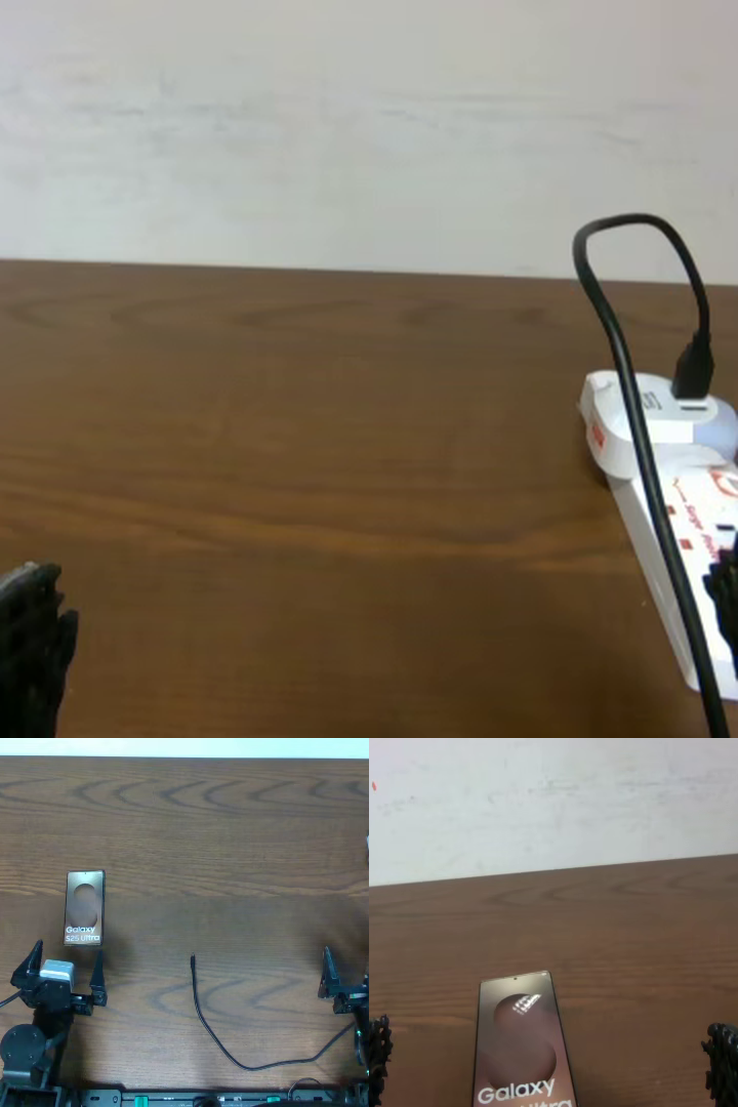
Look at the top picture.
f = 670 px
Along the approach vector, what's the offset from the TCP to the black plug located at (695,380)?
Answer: 232 mm
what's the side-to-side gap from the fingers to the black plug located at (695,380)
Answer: 165 mm to the right
